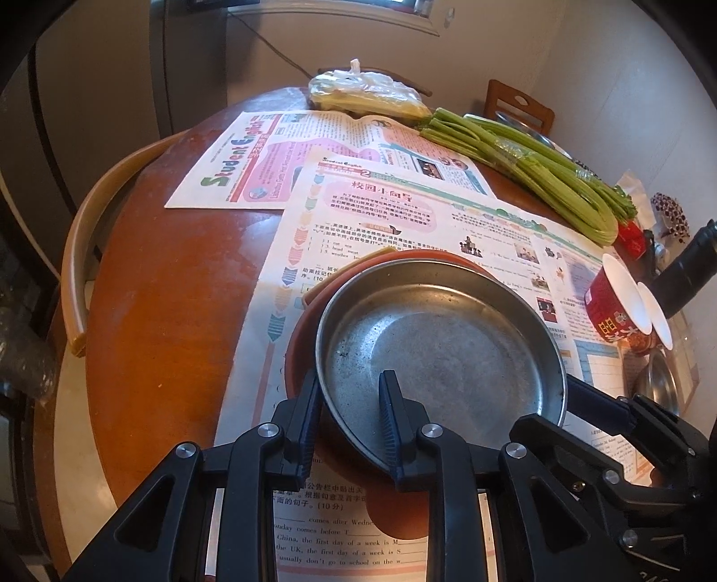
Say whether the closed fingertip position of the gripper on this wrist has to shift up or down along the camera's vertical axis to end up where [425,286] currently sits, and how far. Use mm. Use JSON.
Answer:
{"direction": "up", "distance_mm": 47}

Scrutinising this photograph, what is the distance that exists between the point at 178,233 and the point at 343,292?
15.9cm

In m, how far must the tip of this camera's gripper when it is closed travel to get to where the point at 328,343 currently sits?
0.02

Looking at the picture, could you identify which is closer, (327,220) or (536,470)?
(536,470)

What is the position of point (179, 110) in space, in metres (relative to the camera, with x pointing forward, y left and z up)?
(0.540, 0.515, 0.581)

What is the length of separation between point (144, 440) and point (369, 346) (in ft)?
0.47

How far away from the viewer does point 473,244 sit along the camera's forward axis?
0.813 feet

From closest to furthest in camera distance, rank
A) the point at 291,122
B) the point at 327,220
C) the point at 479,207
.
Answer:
the point at 327,220 < the point at 479,207 < the point at 291,122

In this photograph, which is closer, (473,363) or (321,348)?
(321,348)

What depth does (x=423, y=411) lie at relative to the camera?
3.61 inches

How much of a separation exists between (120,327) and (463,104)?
1552 mm

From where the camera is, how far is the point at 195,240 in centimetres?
19.1

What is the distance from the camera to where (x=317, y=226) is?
21.6cm

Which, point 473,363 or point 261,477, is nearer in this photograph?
point 261,477

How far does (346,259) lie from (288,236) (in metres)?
0.05

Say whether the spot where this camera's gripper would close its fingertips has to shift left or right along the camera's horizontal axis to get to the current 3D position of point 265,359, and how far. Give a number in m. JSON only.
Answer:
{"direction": "left", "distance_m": 0.051}

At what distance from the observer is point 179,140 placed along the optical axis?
0.28 m

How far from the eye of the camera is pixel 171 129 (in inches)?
20.94

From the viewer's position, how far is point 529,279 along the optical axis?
238mm

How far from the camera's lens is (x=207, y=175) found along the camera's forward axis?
9.38 inches

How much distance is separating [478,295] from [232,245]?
18.0cm

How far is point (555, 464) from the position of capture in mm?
69

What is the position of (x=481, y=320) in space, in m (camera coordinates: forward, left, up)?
(0.161, -0.080, -0.009)

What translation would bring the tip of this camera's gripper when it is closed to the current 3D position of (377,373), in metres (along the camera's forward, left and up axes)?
(0.004, -0.012, 0.002)

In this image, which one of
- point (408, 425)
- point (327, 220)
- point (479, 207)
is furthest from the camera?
point (479, 207)

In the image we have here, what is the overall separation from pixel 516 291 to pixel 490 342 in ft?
0.34

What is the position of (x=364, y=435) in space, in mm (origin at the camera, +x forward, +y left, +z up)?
(112, -5, -56)
